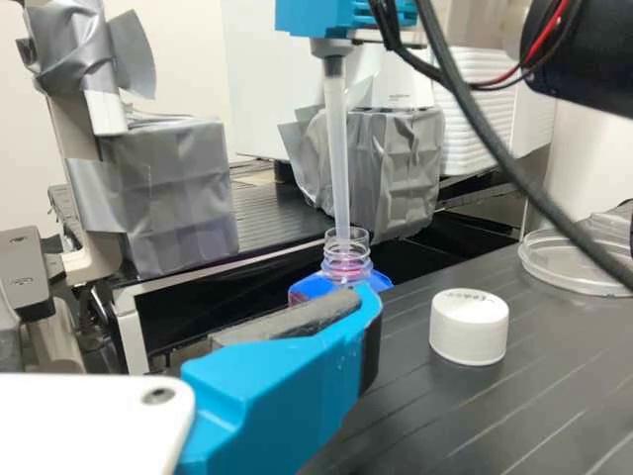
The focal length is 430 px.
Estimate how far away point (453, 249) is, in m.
0.764
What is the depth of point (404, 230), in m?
0.448
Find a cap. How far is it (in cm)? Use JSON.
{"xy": [470, 325], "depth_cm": 22.1}
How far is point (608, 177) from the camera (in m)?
0.643
